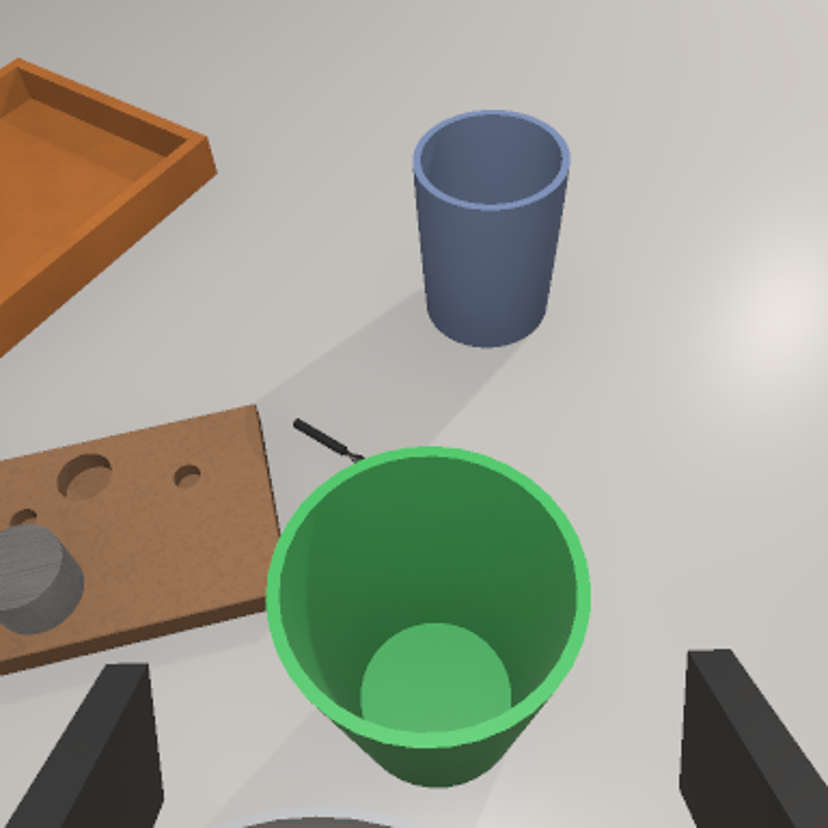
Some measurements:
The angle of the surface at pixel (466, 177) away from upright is 2 degrees.
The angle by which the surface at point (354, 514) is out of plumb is 8 degrees.
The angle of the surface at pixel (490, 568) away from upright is 8 degrees.
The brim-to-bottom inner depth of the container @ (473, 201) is 2.7 in.
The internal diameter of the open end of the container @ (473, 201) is 1.9 in.
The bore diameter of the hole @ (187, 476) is 0.4 in.
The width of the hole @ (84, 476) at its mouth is 0.8 in.
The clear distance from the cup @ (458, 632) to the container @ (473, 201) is 4.0 in.
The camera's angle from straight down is 36 degrees.
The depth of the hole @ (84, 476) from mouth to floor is 0.4 in.
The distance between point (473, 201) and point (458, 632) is 6.6 in.
